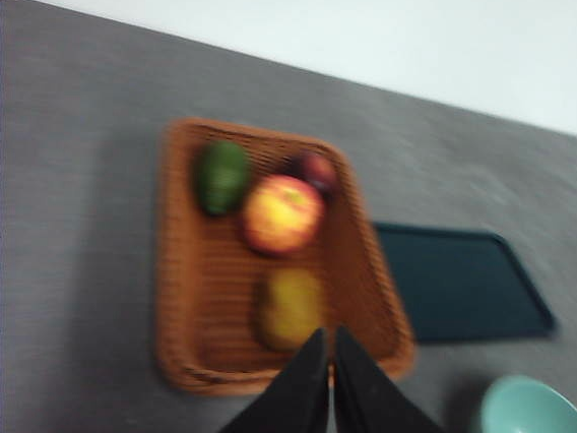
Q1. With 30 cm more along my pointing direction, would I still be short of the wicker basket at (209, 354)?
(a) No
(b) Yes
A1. a

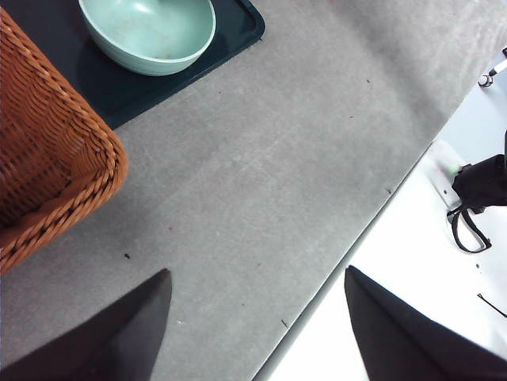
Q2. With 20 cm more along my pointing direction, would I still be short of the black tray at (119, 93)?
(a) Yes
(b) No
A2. a

